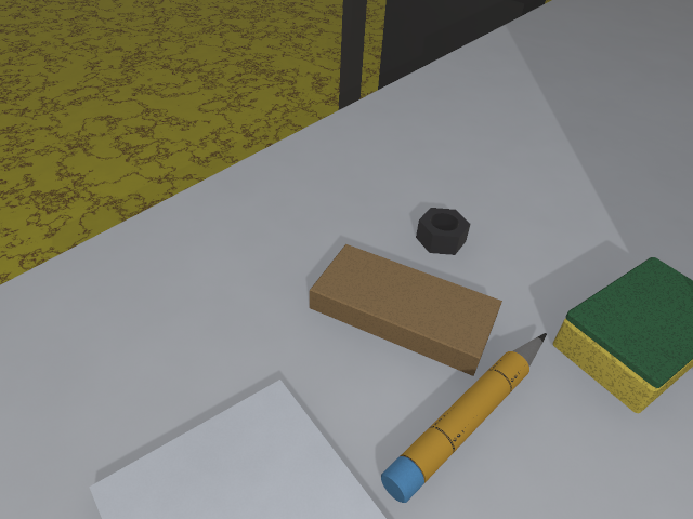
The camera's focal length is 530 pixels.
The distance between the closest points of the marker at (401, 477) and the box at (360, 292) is 0.5 cm.
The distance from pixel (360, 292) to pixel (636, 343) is 15.4 cm.
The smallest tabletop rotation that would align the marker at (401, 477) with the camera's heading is 43 degrees.
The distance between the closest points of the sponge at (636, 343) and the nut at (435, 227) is 9.1 cm.
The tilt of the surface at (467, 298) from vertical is 90 degrees.
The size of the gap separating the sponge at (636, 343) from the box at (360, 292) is 3.6 cm.
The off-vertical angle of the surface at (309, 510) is 90 degrees.
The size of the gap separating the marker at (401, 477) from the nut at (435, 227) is 8.7 cm.
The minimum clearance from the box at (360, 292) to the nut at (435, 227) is 3.9 cm.
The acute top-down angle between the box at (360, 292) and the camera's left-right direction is 27 degrees.
